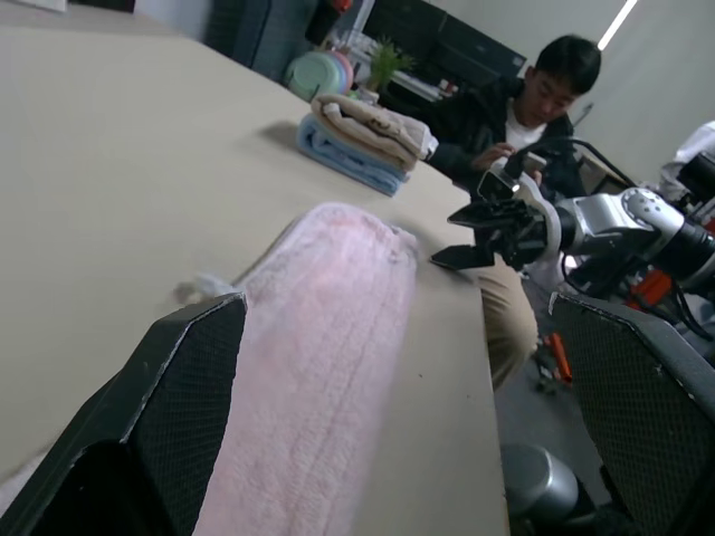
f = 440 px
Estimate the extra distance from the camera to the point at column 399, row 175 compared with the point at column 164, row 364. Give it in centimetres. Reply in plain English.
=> Relative to the camera, the point at column 399, row 175 is deeper than the point at column 164, row 364 by 53.2 cm.
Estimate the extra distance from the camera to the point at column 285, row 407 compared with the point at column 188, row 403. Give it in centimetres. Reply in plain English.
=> Relative to the camera, the point at column 285, row 407 is deeper than the point at column 188, row 403 by 14.3 cm.
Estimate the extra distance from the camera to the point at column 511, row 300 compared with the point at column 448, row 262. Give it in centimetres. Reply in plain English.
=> Relative to the camera, the point at column 511, row 300 is deeper than the point at column 448, row 262 by 56.2 cm.
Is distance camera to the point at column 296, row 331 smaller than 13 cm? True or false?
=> False.
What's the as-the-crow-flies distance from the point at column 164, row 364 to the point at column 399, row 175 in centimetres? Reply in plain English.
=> Going straight from the point at column 164, row 364 to the point at column 399, row 175 covers 55.7 cm.
